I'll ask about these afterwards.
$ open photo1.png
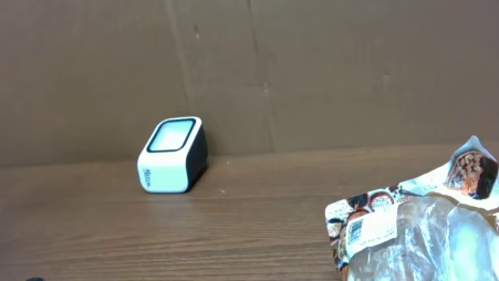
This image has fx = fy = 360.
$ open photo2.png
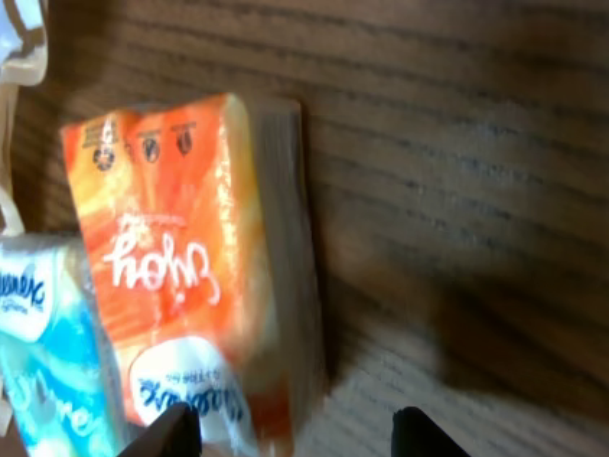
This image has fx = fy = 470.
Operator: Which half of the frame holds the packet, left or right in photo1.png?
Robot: right
